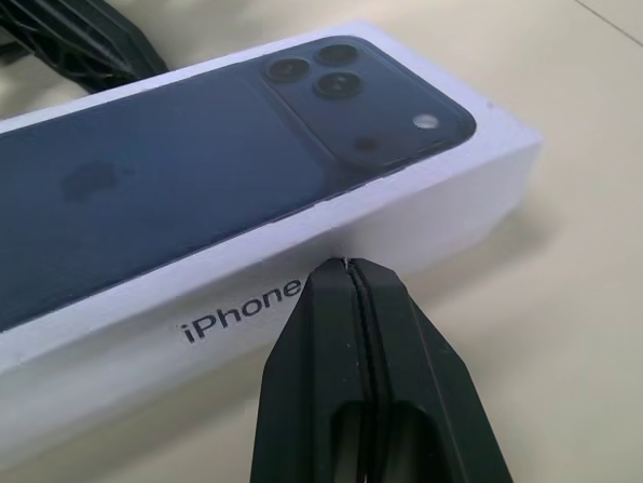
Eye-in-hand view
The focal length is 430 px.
depth reading for pixel <37, 466> (centimetres) = 10
viewer distance to pixel <162, 187> (centimetres) = 10
pixel <599, 3> observed depth (centimetres) = 23
pixel <150, 325> camera depth (centimetres) = 8
distance camera to pixel <373, 364> (centimetres) = 6
lens-to-pixel <274, 292> distance (centimetres) = 10
